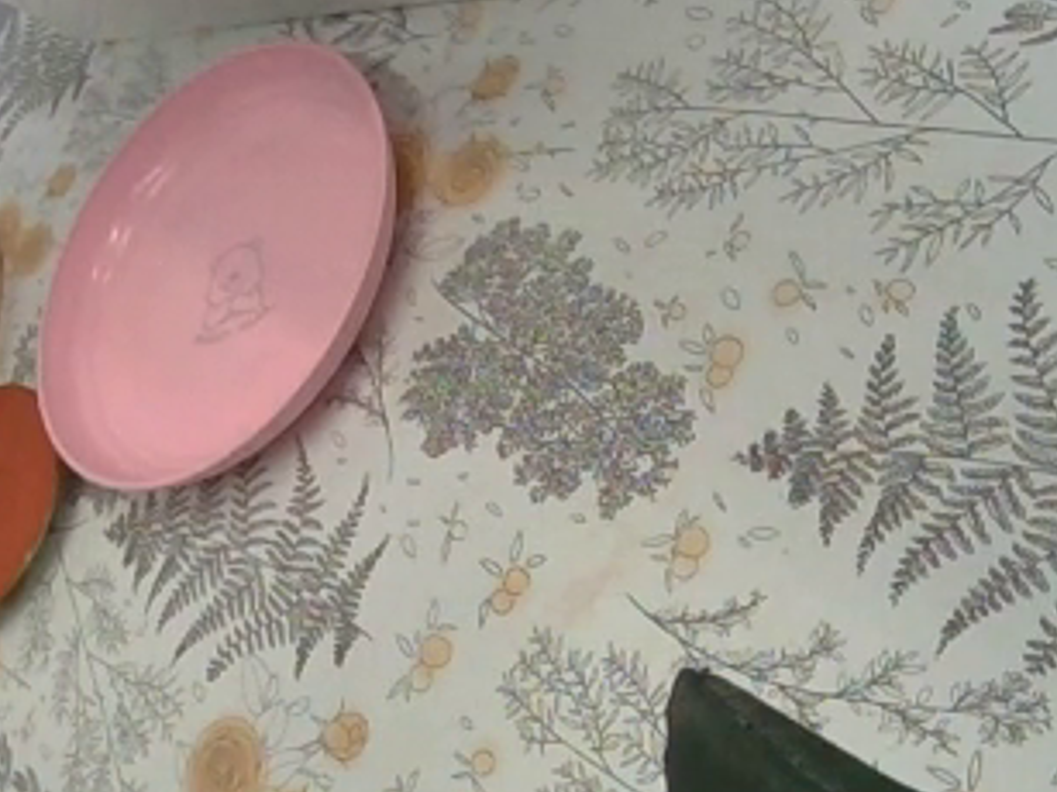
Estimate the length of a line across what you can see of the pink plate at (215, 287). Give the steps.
True span ≈ 19.5 cm
Opposite edges: (112, 487), (329, 52)
Span in pixels = √((329 − 112)² + (487 − 52)²) = 486 px
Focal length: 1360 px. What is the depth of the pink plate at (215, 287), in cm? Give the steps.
Depth = focal length × true span ÷ span in pixels = 1360 × 19.5 ÷ 486 = 54.6 cm
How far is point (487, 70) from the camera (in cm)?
51.5
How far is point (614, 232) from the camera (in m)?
0.451
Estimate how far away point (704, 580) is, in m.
0.390
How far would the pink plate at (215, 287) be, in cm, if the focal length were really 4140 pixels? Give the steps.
Depth = focal length × true span ÷ span in pixels = 4140 × 19.5 ÷ 486 = 166.1 cm
